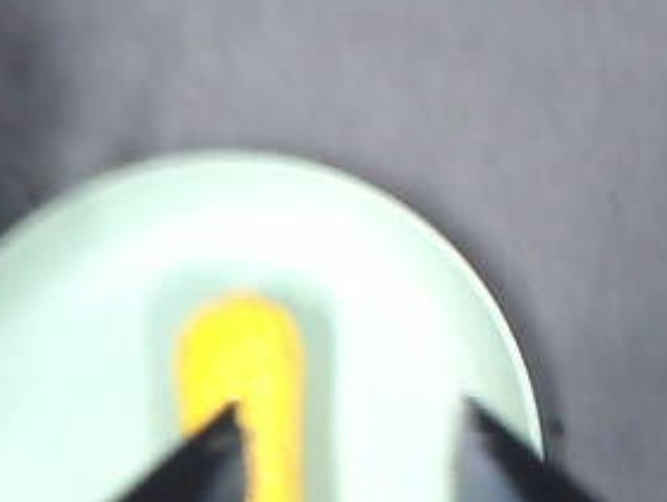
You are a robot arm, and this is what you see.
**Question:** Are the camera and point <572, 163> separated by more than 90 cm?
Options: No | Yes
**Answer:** No

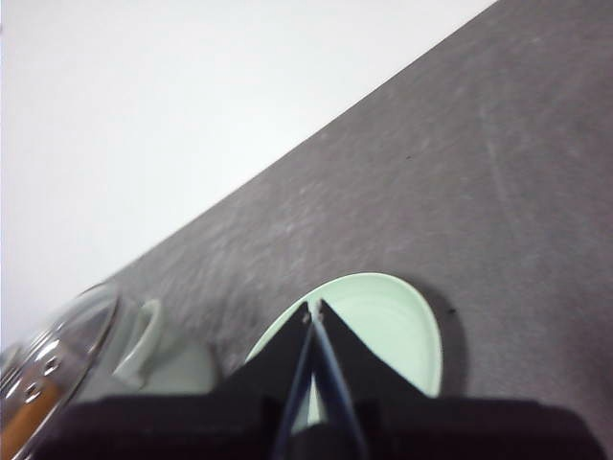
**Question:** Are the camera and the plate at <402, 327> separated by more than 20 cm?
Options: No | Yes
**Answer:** Yes

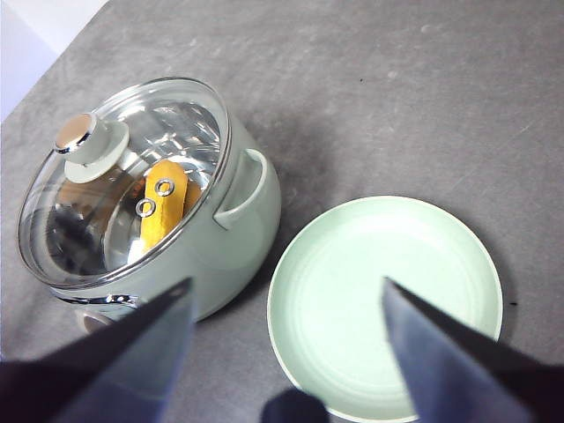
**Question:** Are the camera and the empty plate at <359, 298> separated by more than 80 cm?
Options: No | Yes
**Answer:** No

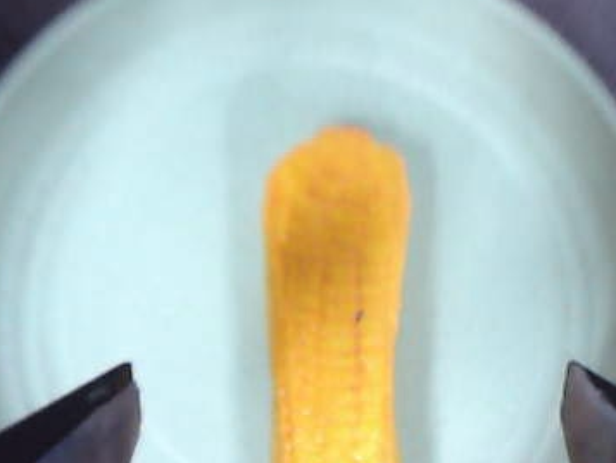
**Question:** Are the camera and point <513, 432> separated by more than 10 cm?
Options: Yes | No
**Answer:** Yes

